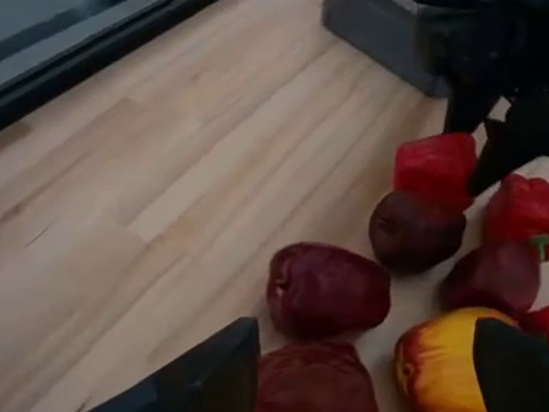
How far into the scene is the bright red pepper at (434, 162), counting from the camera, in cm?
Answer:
36.2cm
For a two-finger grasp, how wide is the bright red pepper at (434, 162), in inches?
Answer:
2.4in
